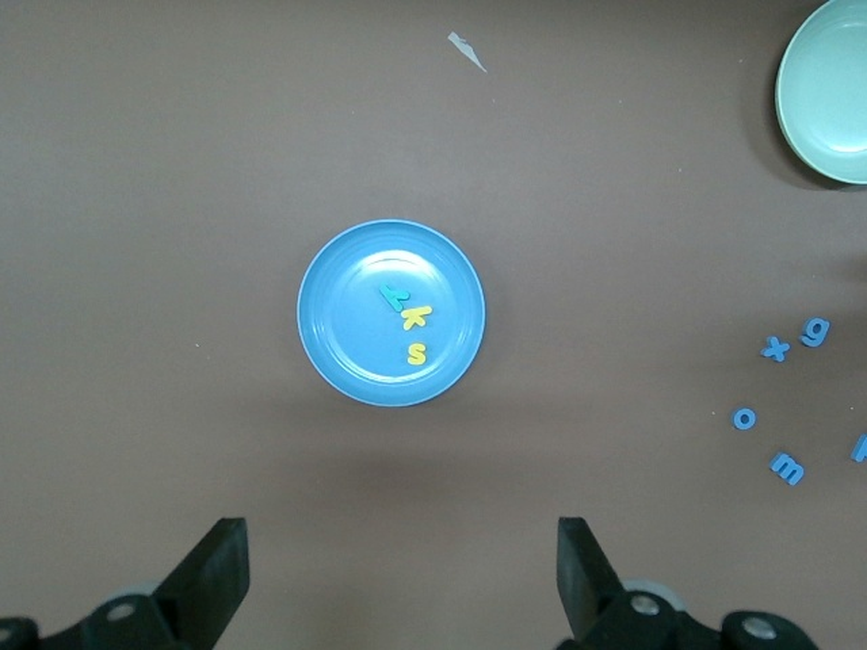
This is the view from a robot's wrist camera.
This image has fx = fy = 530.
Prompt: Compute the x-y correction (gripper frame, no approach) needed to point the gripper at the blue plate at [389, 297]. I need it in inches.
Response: Left: 1.7 in / up: 2.5 in.

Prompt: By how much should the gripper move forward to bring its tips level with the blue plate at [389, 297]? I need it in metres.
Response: 0.408 m.

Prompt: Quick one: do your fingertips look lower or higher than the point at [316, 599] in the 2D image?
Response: Higher.

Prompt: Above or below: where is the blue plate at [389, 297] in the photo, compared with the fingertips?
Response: Above.

